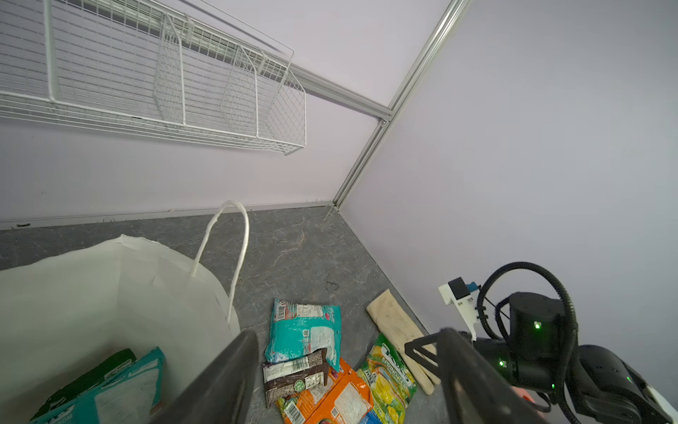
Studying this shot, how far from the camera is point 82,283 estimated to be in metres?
0.223

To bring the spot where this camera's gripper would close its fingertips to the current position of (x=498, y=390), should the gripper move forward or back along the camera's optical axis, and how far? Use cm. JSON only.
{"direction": "back", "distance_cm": 3.0}

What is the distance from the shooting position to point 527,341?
1.080 ft

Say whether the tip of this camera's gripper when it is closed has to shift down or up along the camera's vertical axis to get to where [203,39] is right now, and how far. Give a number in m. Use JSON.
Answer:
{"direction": "up", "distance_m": 0.312}

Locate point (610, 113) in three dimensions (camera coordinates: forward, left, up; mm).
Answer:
(519, -581, 193)

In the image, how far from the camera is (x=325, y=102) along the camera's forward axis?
667 millimetres

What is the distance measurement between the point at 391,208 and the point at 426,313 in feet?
1.182

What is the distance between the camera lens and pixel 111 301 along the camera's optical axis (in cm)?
26.4

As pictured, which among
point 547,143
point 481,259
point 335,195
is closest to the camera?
point 547,143

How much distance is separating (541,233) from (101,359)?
2.917 feet

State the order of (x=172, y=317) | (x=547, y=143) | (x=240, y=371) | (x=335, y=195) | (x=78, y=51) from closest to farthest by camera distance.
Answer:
(x=240, y=371)
(x=172, y=317)
(x=78, y=51)
(x=547, y=143)
(x=335, y=195)

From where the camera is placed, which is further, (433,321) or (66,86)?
(433,321)

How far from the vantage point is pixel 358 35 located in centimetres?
58.1

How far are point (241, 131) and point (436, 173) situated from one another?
585 mm

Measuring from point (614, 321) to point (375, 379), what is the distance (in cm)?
55.6

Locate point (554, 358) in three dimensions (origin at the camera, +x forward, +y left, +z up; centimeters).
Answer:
(32.1, -28.4, -18.8)

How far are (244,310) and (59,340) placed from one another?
273mm

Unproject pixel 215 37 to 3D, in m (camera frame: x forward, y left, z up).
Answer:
(0.401, 0.216, 0.270)

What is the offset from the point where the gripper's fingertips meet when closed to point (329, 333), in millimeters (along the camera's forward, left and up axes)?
(404, 27, -193)

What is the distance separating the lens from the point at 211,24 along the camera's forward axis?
1.302 ft

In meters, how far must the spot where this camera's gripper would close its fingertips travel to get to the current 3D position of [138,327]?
0.320

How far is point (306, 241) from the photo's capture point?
0.745 meters

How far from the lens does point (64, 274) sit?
0.656 feet

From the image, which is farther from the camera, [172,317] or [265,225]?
[265,225]

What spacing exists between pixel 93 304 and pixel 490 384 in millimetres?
362

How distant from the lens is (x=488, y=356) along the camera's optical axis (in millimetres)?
355

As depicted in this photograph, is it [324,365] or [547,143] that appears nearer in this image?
[324,365]
